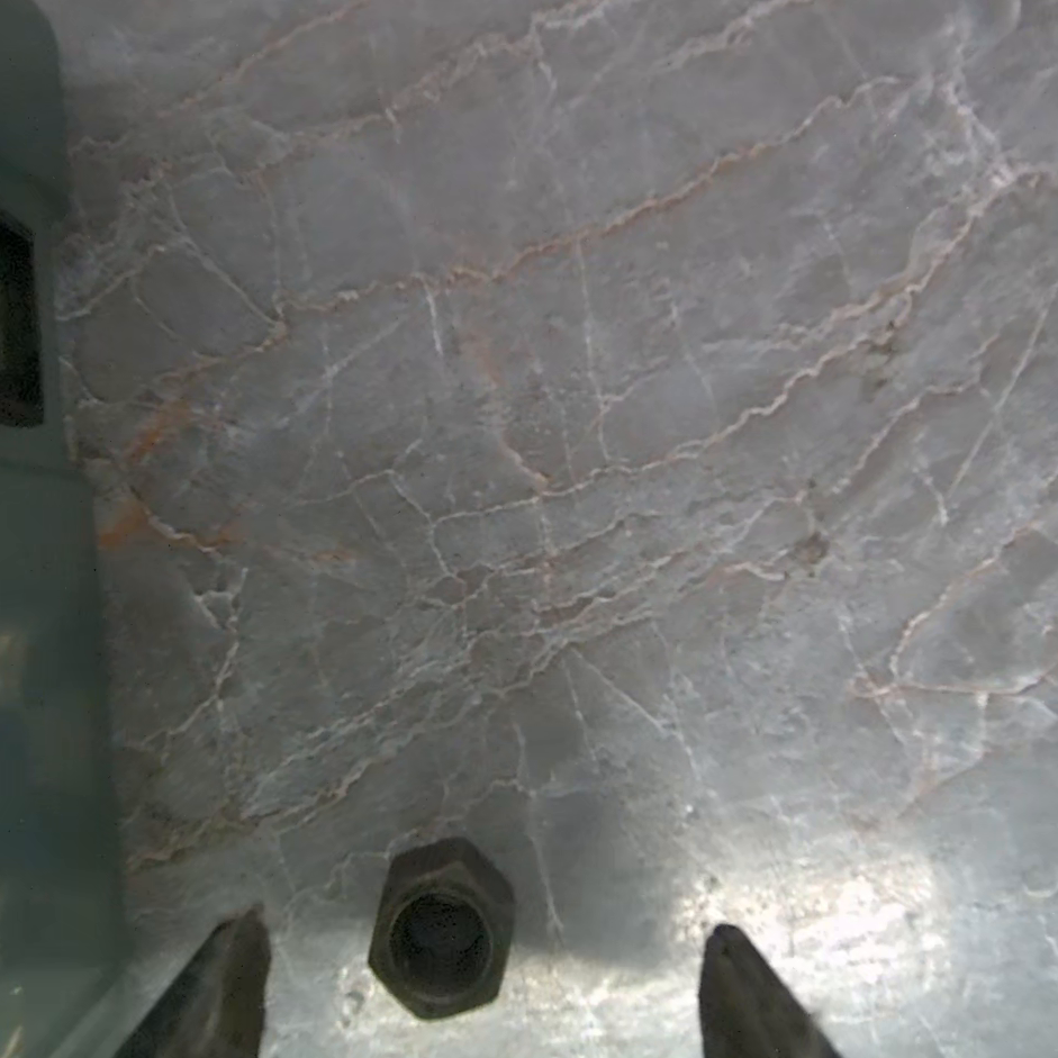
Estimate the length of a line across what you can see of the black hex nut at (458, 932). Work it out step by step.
Physical span ≈ 2.1 cm
Opposite edges: (376, 915), (512, 943)
Span in the image = √((512 − 376)² + (943 − 915)²) = 139 px
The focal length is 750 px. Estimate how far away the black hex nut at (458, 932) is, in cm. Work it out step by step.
Distance = focal length × physical span / span in the image = 750 × 2.1 / 139 = 11.3 cm
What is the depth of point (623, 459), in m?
0.123
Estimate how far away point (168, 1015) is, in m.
0.074
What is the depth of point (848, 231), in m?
0.122
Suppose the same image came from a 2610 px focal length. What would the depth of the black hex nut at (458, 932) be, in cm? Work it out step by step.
Distance = focal length × physical span / span in the image = 2610 × 2.1 / 139 = 39.4 cm
